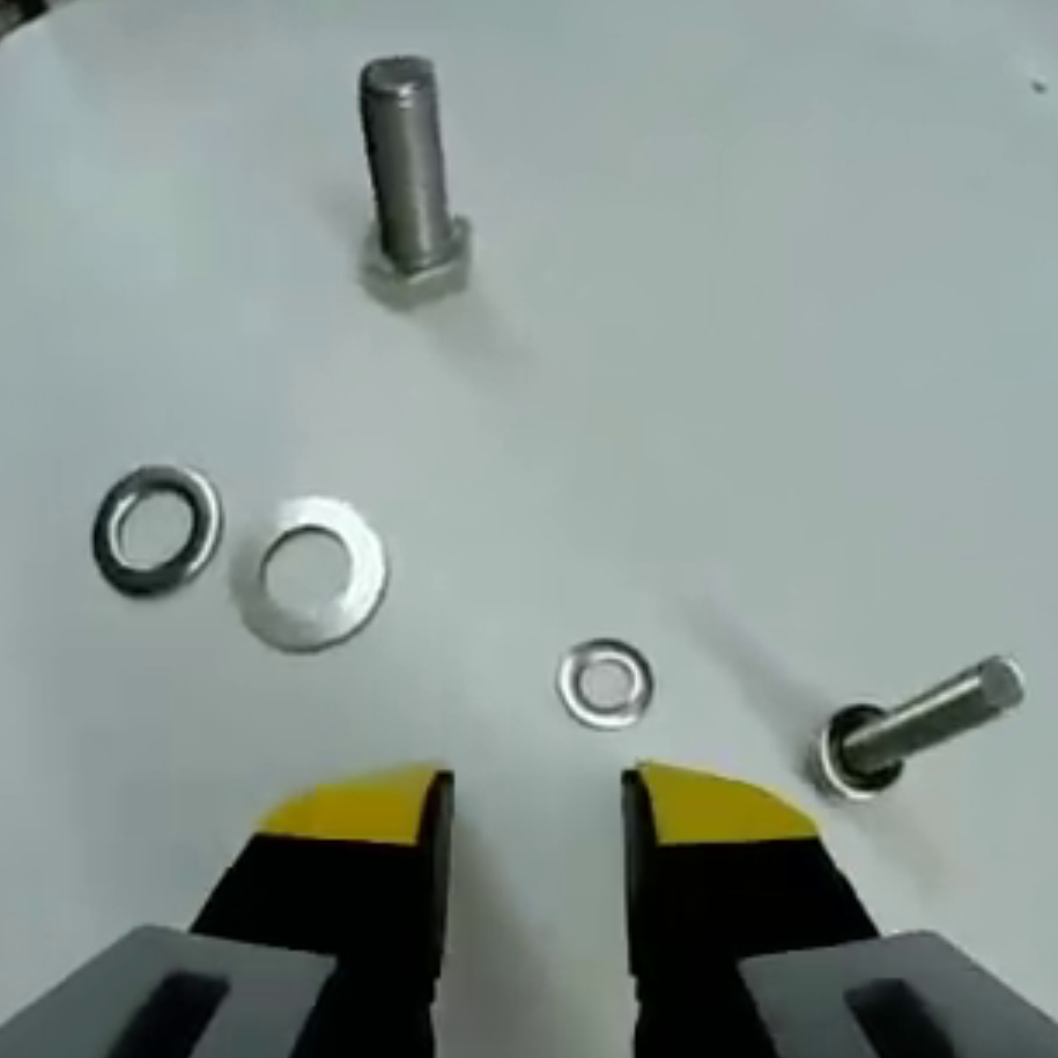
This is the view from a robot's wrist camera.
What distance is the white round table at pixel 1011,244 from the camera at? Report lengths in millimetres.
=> approximately 224 mm
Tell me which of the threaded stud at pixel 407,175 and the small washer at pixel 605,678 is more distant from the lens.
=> the threaded stud
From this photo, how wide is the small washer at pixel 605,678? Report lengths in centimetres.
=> approximately 2 cm
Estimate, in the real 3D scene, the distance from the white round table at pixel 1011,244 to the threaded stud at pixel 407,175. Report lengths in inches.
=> approximately 9 in
